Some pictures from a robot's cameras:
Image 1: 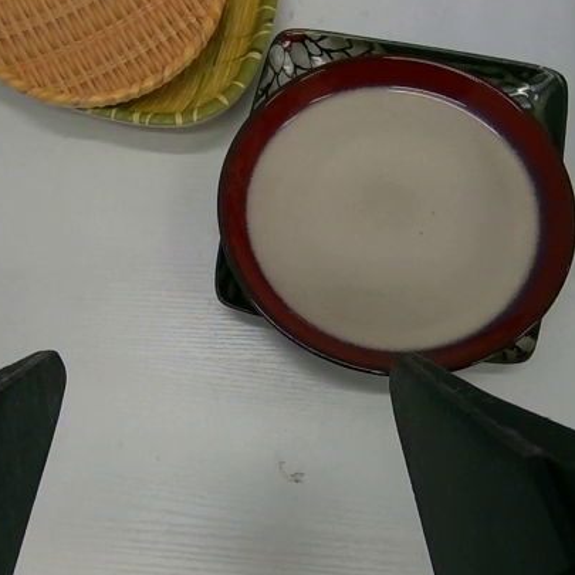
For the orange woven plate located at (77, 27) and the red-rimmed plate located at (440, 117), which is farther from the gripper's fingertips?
the orange woven plate
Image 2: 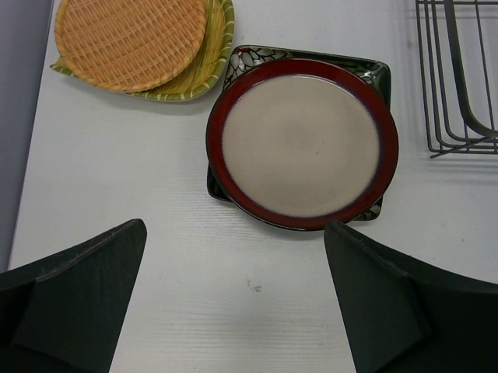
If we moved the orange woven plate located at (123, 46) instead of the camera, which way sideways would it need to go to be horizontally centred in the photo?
right
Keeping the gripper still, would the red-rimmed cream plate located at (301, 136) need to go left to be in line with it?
yes
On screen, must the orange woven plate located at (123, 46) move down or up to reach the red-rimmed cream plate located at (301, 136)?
down
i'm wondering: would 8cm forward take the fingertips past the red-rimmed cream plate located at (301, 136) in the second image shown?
no
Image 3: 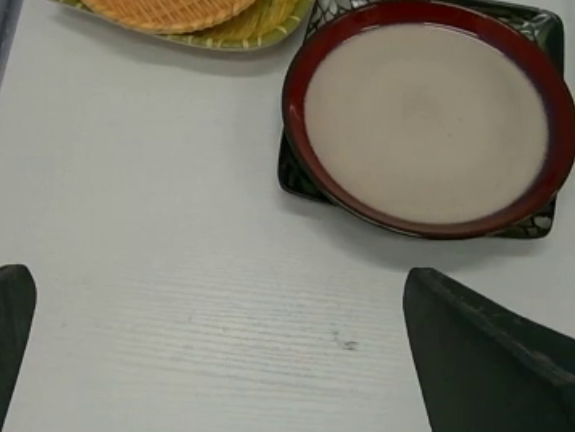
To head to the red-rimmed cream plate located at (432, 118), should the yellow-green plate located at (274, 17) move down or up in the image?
down
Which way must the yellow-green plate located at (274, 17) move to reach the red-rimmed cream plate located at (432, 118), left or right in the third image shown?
right
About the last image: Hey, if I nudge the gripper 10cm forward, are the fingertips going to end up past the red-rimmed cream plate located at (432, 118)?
no
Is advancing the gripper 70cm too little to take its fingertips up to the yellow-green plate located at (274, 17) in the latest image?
no
